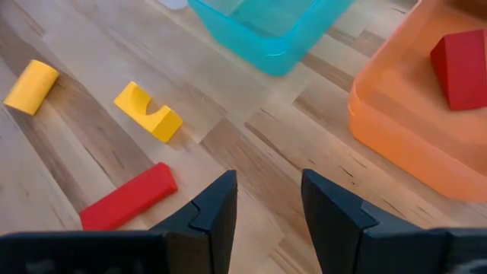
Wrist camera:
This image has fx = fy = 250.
> How far is the red bar from the closed-fingertip point along each camera axis (x right, y down, z forward)? Report x, y, z in cm, measured from the fingertips.
(-11.9, 3.8, 11.7)
> vector from the fingertips to the yellow cylinder, camera axes (x right, y down, z forward), in cm?
(-26.4, -7.9, 17.5)
